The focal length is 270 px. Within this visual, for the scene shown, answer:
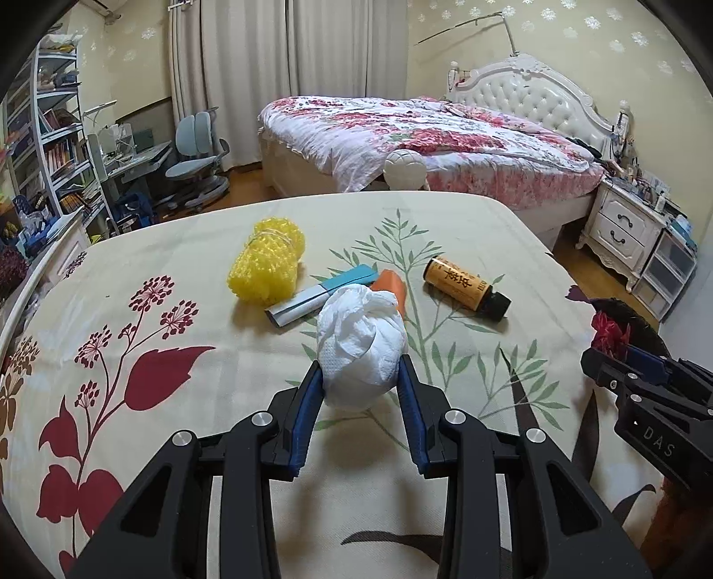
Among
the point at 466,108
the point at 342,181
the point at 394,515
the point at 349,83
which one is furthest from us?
the point at 349,83

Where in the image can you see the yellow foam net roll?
(267, 263)

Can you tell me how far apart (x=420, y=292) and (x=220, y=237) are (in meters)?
0.23

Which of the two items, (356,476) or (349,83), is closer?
(356,476)

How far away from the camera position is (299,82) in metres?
2.03

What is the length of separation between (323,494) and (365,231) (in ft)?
0.79

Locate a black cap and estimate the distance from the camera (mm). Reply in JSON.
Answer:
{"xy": [495, 305], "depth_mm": 183}

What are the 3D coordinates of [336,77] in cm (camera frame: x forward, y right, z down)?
(213.1, -22.1, -229.5)

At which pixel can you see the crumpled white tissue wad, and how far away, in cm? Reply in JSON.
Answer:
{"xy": [359, 339], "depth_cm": 10.6}

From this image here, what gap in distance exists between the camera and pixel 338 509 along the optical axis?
0.10m

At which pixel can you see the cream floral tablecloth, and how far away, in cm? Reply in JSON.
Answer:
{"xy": [186, 276], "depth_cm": 23.7}

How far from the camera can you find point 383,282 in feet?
0.63

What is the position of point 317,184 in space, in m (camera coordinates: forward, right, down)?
(0.813, -0.129, -0.366)

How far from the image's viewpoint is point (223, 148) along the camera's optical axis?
6.042 ft

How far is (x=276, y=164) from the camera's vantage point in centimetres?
163.2

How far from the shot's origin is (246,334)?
0.18 m

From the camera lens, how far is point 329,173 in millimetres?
642

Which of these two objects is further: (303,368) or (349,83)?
(349,83)

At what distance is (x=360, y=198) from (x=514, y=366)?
0.27 m

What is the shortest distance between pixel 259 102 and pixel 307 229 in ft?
8.72

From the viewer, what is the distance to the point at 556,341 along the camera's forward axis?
0.581 feet
